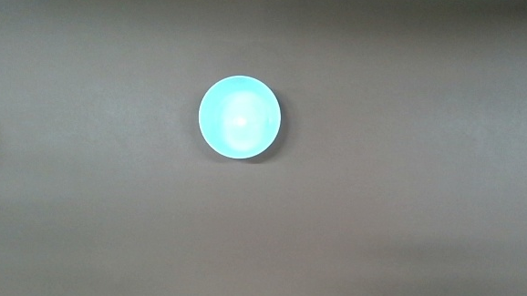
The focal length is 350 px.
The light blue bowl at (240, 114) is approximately 12.3 centimeters in width.
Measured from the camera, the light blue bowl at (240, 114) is 55.3 centimeters away.
